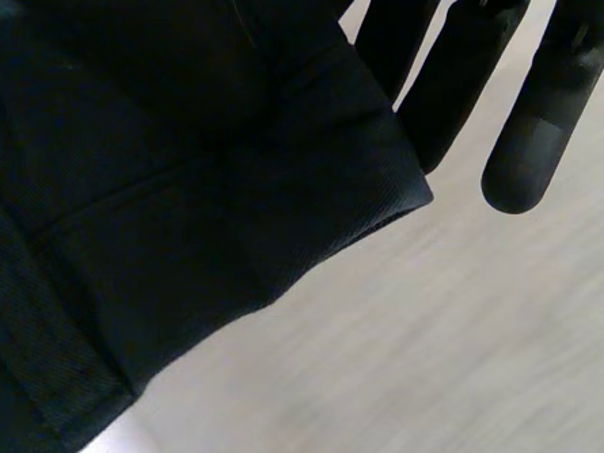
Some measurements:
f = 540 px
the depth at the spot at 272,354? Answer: I'd estimate 55.5 centimeters.
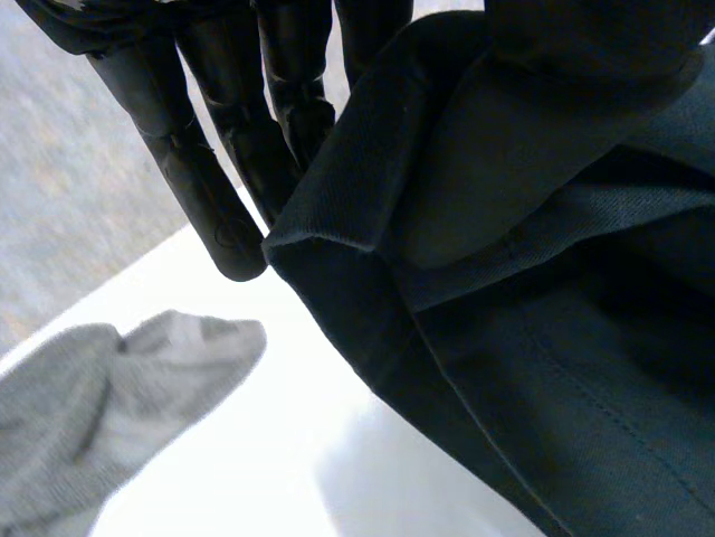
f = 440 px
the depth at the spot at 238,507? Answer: I'd estimate 25.4 centimeters.
